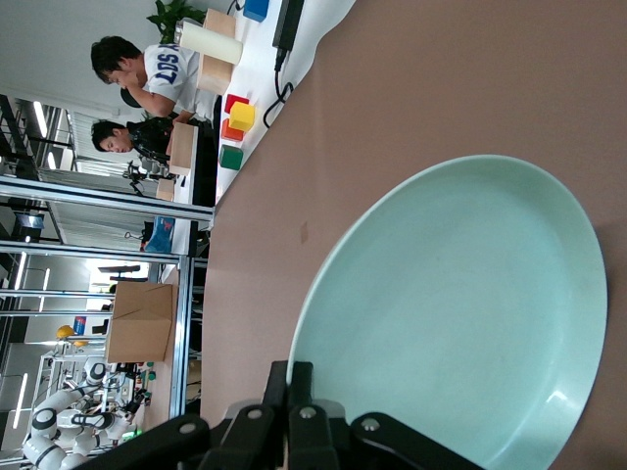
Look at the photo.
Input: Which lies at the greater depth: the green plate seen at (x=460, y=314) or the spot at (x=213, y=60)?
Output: The spot at (x=213, y=60).
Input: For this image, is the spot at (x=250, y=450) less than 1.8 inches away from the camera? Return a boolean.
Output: False
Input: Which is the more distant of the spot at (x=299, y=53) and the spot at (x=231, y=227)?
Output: The spot at (x=231, y=227).
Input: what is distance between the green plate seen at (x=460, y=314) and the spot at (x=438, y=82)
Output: 9.9 inches.
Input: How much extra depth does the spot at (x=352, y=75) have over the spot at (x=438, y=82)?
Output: 5.8 inches.
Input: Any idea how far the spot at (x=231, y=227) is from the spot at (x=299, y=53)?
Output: 17.8 inches.
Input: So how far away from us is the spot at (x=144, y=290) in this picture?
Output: 75.7 inches.
